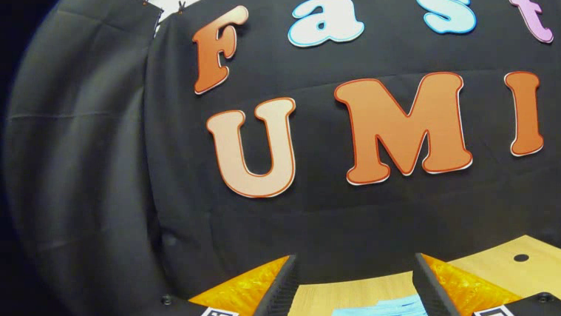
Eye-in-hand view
**Question:** How far does pixel 551,115 sit from the black cloth wall located at 399,212? Use inches. Digits only.
**Answer:** 24.8

**Question:** Estimate the camera's range to the black cloth wall located at 399,212. Use inches. Digits only.
**Answer:** 22.6

**Question:** What's the camera depth reading for pixel 511,12? Use inches. Digits only.
**Answer:** 13.5

